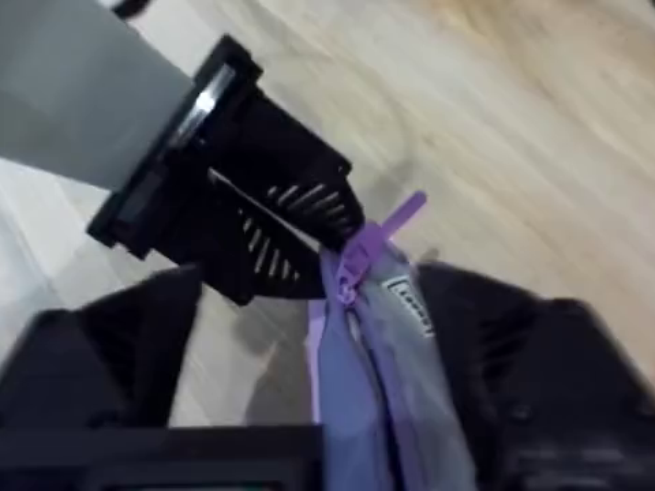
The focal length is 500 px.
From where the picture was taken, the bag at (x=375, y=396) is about 23 centimeters away.
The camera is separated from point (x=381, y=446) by 21 centimeters.
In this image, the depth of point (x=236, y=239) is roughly 23 centimeters.
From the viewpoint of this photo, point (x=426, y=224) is 35 centimeters away.
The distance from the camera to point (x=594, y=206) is 33 centimeters.
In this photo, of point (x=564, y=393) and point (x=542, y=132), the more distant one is point (x=542, y=132).
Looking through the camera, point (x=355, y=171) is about 37 centimeters away.
